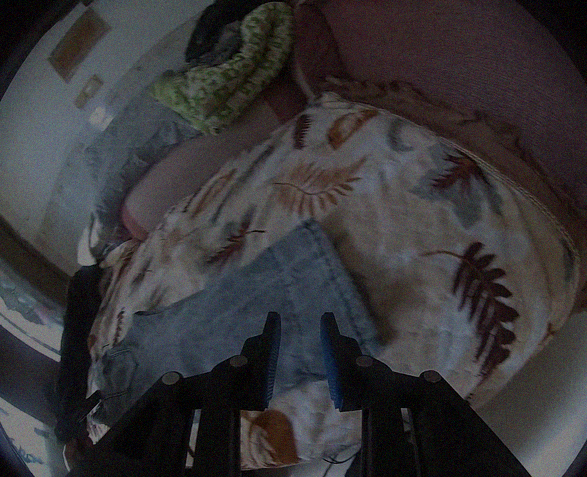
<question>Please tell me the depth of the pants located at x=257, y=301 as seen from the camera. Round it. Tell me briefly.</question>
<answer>The pants located at x=257, y=301 sits about 25 centimeters away.</answer>
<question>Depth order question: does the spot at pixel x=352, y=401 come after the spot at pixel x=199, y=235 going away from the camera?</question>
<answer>No</answer>
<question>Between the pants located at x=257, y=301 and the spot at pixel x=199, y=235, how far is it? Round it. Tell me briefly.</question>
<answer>Best guess: 26 centimeters.</answer>
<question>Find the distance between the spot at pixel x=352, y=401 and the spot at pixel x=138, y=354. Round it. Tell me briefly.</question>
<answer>About 44 centimeters apart.</answer>
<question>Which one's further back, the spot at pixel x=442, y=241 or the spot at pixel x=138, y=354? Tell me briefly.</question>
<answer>The spot at pixel x=138, y=354, by depth.</answer>
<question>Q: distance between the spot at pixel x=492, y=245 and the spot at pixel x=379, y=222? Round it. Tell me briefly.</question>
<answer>Somewhere around 13 centimeters.</answer>
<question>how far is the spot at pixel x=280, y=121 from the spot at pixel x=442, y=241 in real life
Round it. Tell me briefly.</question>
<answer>Approximately 60 centimeters.</answer>
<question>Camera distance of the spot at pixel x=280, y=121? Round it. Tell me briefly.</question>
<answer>Around 59 centimeters.</answer>
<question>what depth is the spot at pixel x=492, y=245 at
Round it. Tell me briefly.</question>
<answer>Close to 15 centimeters.</answer>
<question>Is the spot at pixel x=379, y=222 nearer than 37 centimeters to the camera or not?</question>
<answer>Yes</answer>
